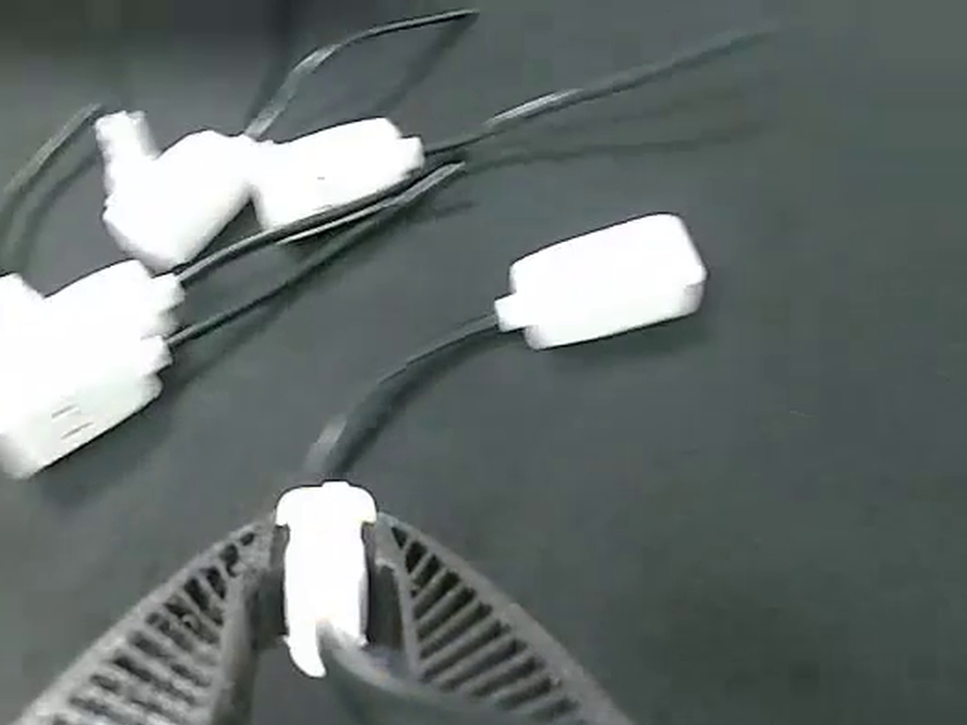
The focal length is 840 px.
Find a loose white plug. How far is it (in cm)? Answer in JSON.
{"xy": [602, 283], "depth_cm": 26.2}
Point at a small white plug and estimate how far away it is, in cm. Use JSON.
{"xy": [325, 556], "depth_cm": 11.3}
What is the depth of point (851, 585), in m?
0.225
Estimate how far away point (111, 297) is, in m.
0.282
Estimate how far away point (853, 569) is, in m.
0.227
